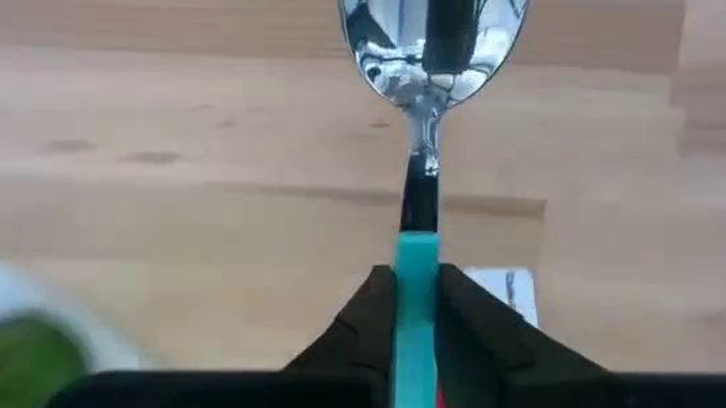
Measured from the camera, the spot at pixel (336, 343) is 6 centimeters away.
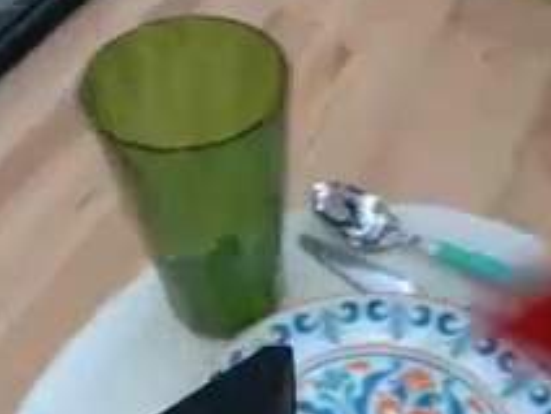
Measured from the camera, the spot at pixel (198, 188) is 37 centimeters away.
